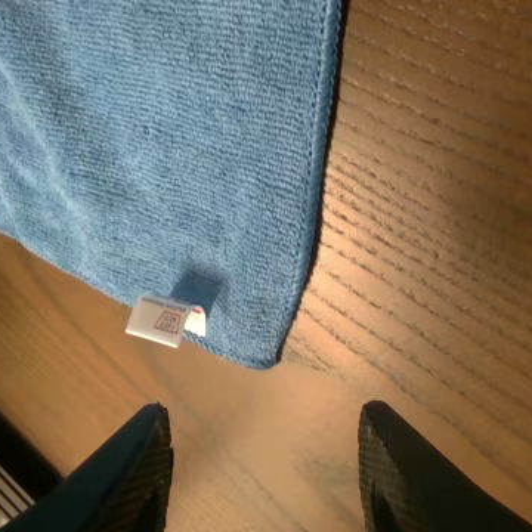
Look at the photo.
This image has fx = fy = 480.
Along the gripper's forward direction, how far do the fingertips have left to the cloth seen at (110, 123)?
11.0 cm.
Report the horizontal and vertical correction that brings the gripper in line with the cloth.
5.5 cm left / 4.5 cm up.
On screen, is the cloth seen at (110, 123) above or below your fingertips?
Above.
